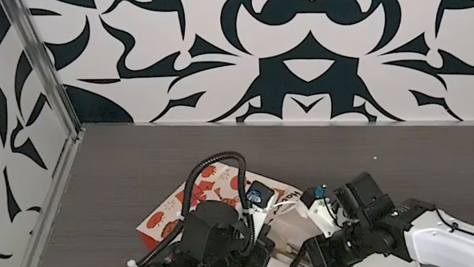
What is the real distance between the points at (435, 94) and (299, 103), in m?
0.338
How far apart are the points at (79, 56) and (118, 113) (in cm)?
17.0
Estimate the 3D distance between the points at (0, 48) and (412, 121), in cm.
94.8
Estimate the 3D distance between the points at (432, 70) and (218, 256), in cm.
77.3
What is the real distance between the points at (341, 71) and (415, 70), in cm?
18.2
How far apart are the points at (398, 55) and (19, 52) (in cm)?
83.0
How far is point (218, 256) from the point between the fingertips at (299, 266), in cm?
27.6
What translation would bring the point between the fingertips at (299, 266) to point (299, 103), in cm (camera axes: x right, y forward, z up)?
0.9, 35.3, 34.1
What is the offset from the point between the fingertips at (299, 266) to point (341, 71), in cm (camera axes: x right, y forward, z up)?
10.5, 27.7, 40.5
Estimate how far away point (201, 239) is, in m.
0.600
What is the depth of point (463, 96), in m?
1.211
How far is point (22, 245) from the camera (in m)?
1.069
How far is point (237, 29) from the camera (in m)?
1.082
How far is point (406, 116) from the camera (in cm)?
127.1
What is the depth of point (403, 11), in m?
1.047
